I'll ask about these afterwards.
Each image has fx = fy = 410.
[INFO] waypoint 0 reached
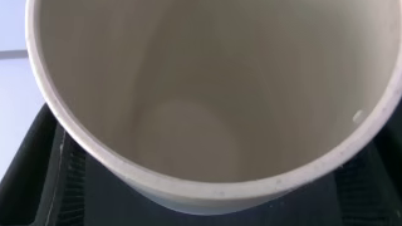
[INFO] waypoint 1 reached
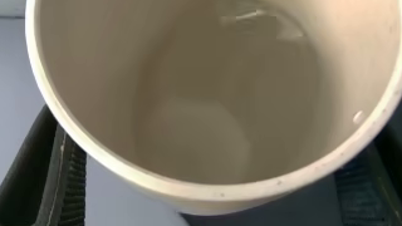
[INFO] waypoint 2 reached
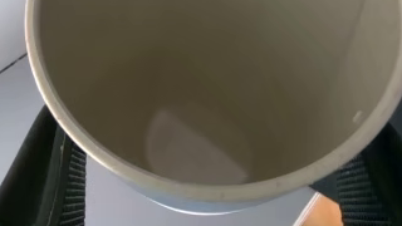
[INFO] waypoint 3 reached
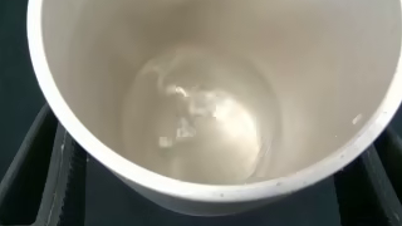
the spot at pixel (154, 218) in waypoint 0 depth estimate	41 centimetres
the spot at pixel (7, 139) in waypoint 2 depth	47 centimetres
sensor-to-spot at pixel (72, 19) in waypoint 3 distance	10 centimetres
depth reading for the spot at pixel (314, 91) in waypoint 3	13 centimetres
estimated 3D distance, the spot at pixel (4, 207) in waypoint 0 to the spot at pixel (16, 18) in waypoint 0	29 centimetres
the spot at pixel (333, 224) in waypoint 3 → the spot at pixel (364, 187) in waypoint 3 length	15 centimetres
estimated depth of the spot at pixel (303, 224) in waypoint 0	29 centimetres
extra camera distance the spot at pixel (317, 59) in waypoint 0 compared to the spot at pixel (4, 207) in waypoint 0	4 centimetres
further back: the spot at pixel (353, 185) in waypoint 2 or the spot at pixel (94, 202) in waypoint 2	the spot at pixel (94, 202) in waypoint 2
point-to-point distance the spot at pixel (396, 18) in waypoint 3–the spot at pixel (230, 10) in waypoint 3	6 centimetres
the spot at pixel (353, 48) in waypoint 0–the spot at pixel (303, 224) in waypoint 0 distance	21 centimetres
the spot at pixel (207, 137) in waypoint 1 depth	16 centimetres
